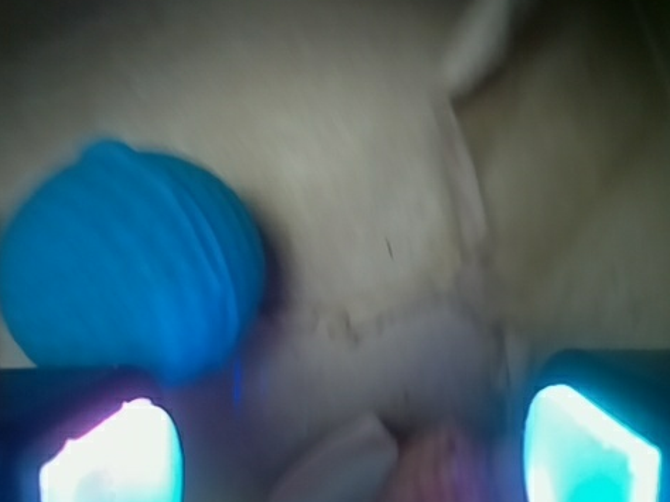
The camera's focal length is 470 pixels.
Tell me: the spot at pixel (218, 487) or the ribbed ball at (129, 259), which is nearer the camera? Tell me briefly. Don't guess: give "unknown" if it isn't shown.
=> the ribbed ball at (129, 259)
